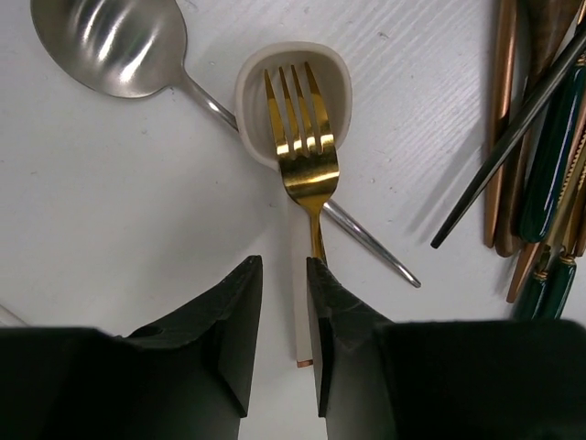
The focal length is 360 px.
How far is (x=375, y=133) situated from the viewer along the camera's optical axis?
6.59 inches

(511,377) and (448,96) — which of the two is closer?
(511,377)

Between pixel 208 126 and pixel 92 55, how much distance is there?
5.0 cm

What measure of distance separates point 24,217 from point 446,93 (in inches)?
8.19

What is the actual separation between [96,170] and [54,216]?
0.111ft

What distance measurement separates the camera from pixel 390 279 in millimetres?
202

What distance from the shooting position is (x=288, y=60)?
0.437 feet

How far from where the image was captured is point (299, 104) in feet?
0.456

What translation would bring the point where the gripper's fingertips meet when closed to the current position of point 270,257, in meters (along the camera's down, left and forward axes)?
(0.001, 0.007, 0.041)

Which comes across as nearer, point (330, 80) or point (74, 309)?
point (330, 80)

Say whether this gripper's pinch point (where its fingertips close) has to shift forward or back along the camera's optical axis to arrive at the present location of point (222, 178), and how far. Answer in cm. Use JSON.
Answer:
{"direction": "forward", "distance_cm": 2.2}

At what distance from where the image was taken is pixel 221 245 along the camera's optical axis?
18.5cm

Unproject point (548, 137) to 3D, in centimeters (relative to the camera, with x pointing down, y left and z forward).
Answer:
(-4.0, -11.7, 16.4)

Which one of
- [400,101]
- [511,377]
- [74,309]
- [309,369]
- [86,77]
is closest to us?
[511,377]

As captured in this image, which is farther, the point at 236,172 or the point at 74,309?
the point at 74,309

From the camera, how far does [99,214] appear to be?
6.83 inches

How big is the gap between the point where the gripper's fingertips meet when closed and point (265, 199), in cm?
4.1

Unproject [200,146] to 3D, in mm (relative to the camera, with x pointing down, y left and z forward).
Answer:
(-36, 44, 164)

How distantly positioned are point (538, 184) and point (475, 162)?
31mm

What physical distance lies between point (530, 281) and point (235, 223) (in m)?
0.171

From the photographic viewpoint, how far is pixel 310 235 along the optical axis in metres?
0.170

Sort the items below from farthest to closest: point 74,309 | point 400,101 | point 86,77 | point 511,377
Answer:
1. point 74,309
2. point 400,101
3. point 86,77
4. point 511,377

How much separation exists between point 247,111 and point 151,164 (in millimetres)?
59

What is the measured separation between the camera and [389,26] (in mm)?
149

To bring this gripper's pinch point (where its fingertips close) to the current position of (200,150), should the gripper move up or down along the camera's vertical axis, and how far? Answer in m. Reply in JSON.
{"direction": "up", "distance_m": 0.050}

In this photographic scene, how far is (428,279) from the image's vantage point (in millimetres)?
204

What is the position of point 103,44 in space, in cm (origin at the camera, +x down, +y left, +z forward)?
(-6.7, 7.2, 13.2)
